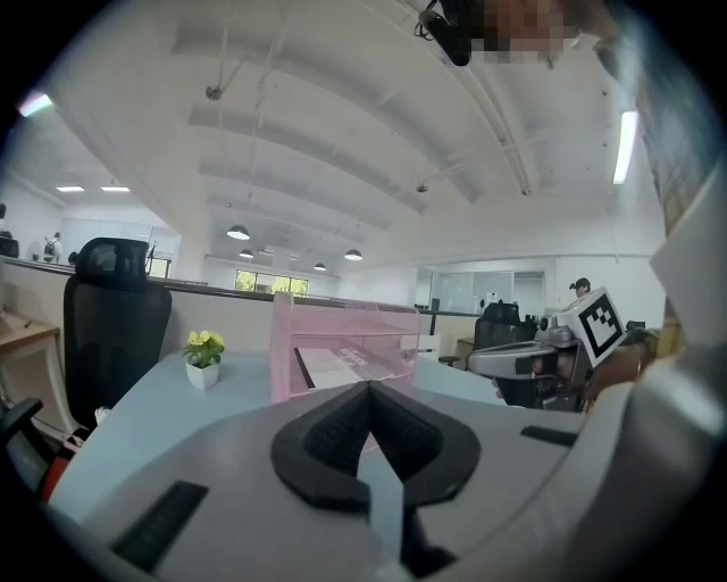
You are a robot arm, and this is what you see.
Judging by eye, the notebook at pixel (x=342, y=367) is 0.30 meters from the camera.
The estimated depth of the spot at (x=451, y=189) from the camera is 2.86 meters.
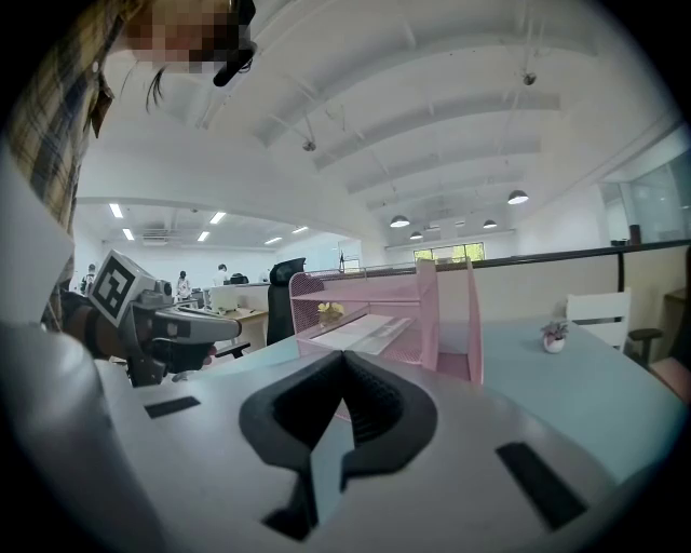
Judging by eye, the spot at (x=235, y=176) is 2.12 meters from the camera.
The estimated depth of the spot at (x=393, y=197) from the camera is 4.55 meters.
